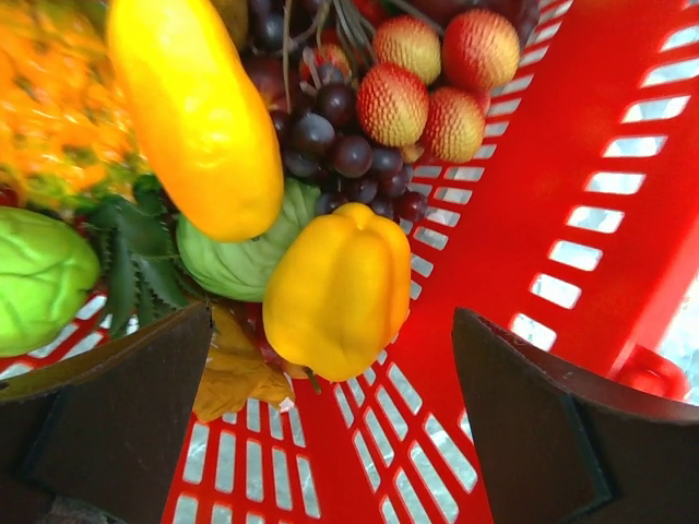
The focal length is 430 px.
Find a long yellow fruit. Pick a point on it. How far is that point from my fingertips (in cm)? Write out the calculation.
Where the fingertips would meet: pixel (331, 315), depth ≈ 14.9 cm
Long yellow fruit: pixel (197, 109), depth ≈ 17.0 cm
Forward = object depth − fingertip depth = 17.0 − 14.9 = 2.1 cm
Right of the fingertips ≈ -5.4 cm
Down from the fingertips ≈ -8.0 cm
Total distance = √(forward² + right² + down²) = √(2.1² + (-5.4)² + (-8.0)²) = 9.9 cm
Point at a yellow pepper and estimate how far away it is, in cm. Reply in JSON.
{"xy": [339, 273], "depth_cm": 20.0}
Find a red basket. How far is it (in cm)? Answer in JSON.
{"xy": [568, 218], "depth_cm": 17.6}
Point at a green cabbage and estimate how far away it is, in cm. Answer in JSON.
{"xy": [235, 262], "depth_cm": 23.8}
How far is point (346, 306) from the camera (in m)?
0.202
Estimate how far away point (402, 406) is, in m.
0.220
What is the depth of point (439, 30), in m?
0.220
